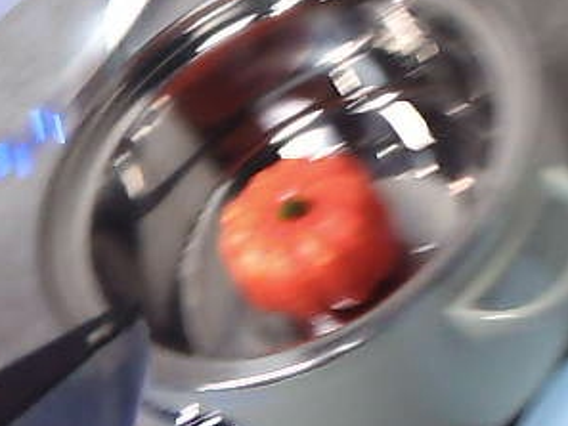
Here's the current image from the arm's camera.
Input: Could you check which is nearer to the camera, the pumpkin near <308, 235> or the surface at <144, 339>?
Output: the surface at <144, 339>
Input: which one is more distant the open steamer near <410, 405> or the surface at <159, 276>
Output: the surface at <159, 276>
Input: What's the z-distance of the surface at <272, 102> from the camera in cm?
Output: 47.5 cm
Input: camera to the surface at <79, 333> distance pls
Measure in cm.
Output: 11.8 cm
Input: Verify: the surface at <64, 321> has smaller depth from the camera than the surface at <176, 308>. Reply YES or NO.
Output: YES
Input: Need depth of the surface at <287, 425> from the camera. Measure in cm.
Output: 33.2 cm
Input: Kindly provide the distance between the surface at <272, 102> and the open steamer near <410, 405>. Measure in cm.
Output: 20.3 cm
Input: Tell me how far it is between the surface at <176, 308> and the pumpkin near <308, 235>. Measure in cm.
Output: 11.7 cm
